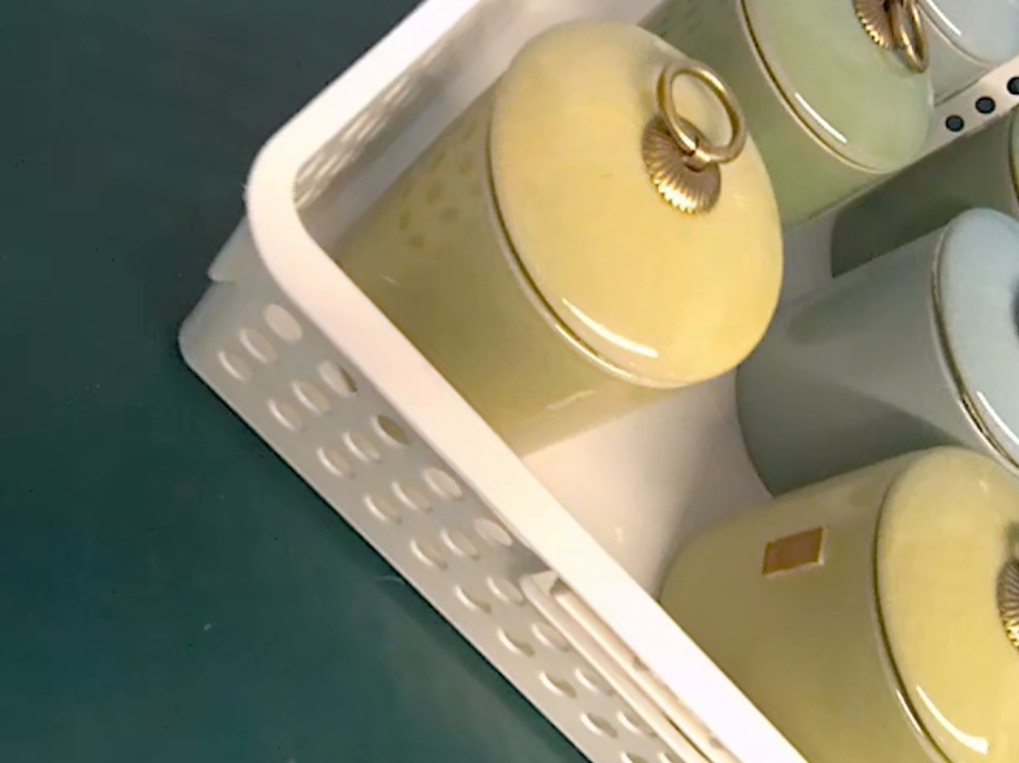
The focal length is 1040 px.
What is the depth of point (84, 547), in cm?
21.8
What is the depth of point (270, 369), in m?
0.220
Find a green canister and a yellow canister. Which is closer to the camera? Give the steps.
Green canister: pixel (796, 13), depth ≈ 27.7 cm
Yellow canister: pixel (569, 251), depth ≈ 20.5 cm
Comparison: 20.5 < 27.7
Closer: yellow canister
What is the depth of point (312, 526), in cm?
24.8
